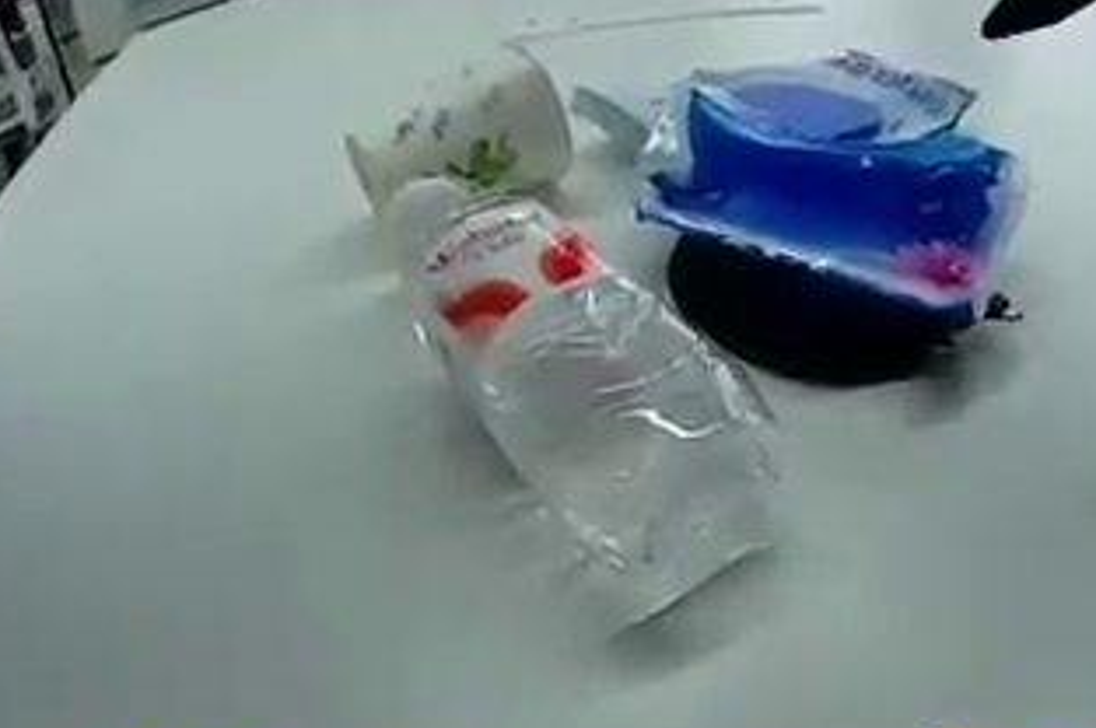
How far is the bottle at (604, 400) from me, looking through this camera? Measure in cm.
17.8 centimetres.
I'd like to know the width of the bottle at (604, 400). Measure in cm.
5.6 centimetres.
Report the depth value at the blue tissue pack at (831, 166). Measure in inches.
9.9 inches.
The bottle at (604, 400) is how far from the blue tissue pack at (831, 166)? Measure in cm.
14.3 centimetres.
